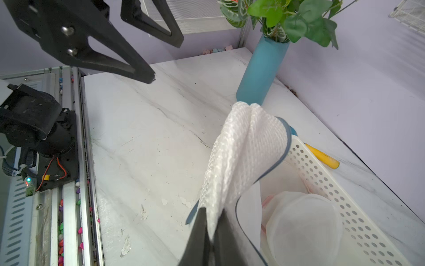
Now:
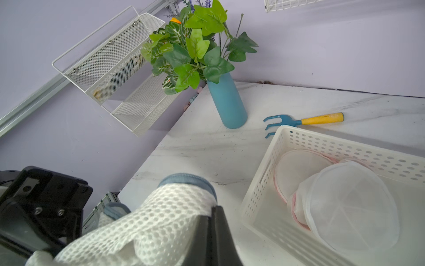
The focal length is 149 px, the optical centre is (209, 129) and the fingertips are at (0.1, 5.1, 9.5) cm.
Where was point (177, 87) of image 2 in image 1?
[252, 8]
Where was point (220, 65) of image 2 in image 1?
[311, 26]
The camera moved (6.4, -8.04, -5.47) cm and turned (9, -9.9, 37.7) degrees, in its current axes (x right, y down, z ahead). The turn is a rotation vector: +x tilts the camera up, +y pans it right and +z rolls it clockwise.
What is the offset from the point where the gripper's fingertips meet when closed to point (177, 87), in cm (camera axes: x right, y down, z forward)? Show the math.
Same point in image 1: (252, 8)
Lens distortion: small
Without the rotation = (252, 8) rotated by (-9, 9.9, -37.7) degrees = (202, 32)
Parallax in y = 32 - 87 = -55 px
Pixels from centre = 32 - 129 = -97 px
Depth = (focal length · move down - pixels from centre · move ahead) / parallax = (149 · (-8.04) - (-97) · (-5.47)) / (-55) = (-1197.96 - 530.59) / (-55) = -1728.55 / (-55) = 31.4 cm
Right of the camera ≈ -6.9 cm
Down from the camera ≈ -8.4 cm
Offset = (right, down, depth) - fingertips = (-6.9, -8.4, 31.4) - (0.1, 5.1, 9.5) = (-7.0, -13.5, 21.9) cm
Would the fingertips close on that exact spot? no
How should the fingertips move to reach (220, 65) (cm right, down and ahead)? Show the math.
Same point in image 1: (311, 26)
Lens distortion: small
Without the rotation = (311, 26) rotated by (-9, 9.9, -37.7) degrees = (257, 4)
Parallax in y = 4 - 65 = -61 px
Pixels from centre = 4 - 129 = -125 px
Depth = (focal length · move down - pixels from centre · move ahead) / parallax = (149 · (-8.04) - (-125) · (-5.47)) / (-61) = (-1197.96 - 683.75) / (-61) = -1881.71 / (-61) = 30.8 cm
Right of the camera ≈ 2.1 cm
Down from the camera ≈ -12.3 cm
Offset = (right, down, depth) - fingertips = (2.1, -12.3, 30.8) - (0.1, 5.1, 9.5) = (2.0, -17.4, 21.3) cm
Would the fingertips close on that exact spot? no
